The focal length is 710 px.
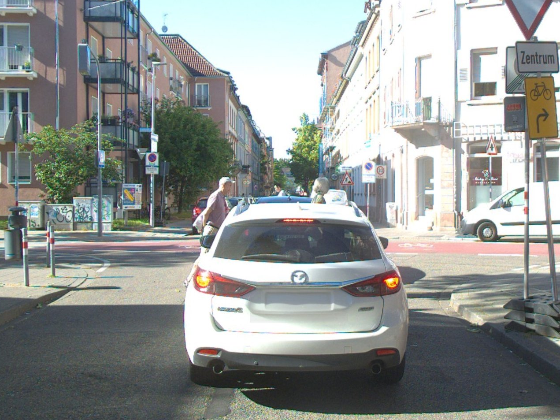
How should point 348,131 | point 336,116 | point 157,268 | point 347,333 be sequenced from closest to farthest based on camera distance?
point 347,333, point 157,268, point 348,131, point 336,116

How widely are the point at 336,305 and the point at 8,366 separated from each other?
354cm

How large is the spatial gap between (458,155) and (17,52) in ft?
67.2

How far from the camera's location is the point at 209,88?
68.9m

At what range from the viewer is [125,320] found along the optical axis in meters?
9.17

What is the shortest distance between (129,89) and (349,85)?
1137 inches

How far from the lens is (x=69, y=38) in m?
33.1

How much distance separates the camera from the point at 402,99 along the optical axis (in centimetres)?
3271

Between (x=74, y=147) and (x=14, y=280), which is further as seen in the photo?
(x=74, y=147)

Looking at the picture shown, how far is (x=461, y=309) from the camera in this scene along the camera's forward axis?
9770 mm

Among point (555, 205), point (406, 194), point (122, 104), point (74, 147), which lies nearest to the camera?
point (555, 205)

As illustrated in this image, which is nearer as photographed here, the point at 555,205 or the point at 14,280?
the point at 14,280

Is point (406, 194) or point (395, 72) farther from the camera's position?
point (395, 72)

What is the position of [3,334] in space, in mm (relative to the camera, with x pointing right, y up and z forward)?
(-3209, -1377, 8493)

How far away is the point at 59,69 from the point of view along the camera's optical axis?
3310 centimetres

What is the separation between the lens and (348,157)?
62463 mm

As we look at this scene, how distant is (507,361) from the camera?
686 centimetres

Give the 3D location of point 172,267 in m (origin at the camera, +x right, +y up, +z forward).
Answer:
(-2.22, -1.13, 14.94)

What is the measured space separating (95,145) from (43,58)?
5571mm

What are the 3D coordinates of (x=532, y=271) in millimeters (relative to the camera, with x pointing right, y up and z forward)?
(4921, -1146, 13605)

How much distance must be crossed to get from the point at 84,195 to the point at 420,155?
1577 centimetres

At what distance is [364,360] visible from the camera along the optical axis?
5087mm

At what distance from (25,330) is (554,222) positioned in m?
18.1
